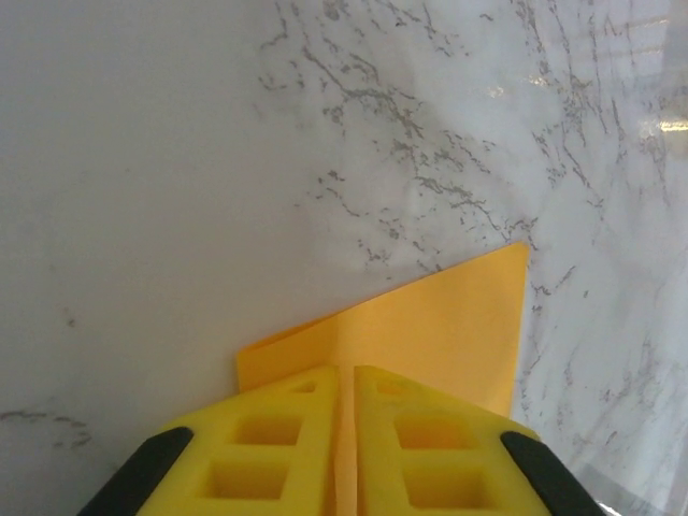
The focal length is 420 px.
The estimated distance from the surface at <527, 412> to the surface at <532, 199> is 8.5 centimetres.
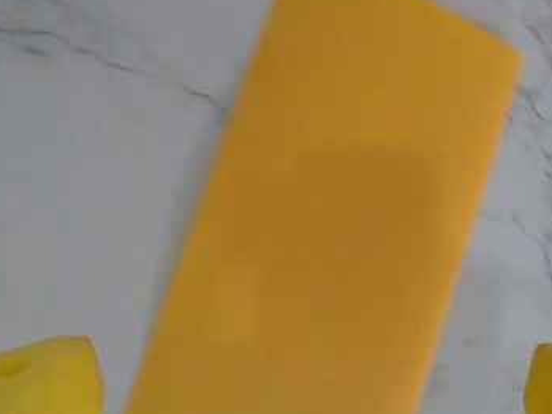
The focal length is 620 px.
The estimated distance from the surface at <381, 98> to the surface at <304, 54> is 3.2 centimetres.
